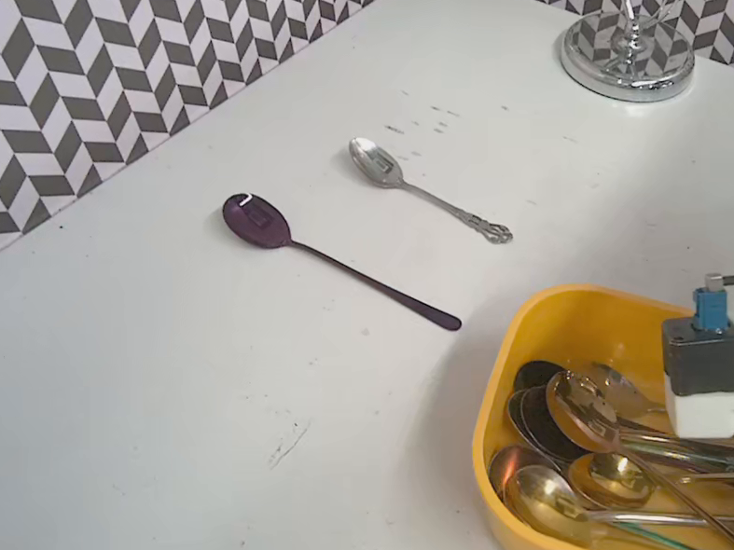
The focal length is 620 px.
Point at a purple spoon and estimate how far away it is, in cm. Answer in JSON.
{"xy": [258, 224], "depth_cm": 50.1}
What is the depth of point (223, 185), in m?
0.553
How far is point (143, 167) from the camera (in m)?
0.567
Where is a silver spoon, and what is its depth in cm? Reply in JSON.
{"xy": [370, 158], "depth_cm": 55.3}
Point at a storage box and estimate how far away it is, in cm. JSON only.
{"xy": [575, 325], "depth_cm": 43.5}
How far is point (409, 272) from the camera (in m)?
0.487
